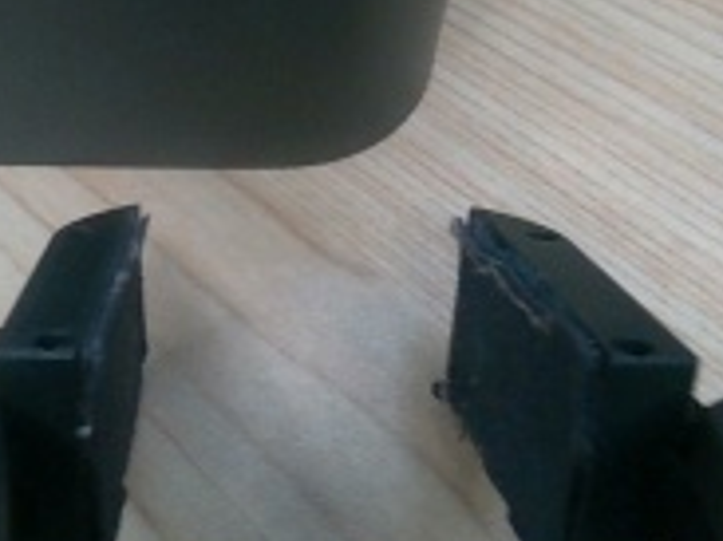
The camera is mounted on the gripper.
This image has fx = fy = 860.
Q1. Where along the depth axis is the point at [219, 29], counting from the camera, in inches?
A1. Depth: 3.9 in.

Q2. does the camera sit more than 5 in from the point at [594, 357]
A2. No.

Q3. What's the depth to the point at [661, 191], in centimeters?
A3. 13.4 cm.

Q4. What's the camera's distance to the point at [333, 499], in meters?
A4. Around 0.104 m.

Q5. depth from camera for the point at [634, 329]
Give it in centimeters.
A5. Somewhere near 7.4 cm.

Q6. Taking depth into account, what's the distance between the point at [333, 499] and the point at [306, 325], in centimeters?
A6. Straight line: 2.3 cm.

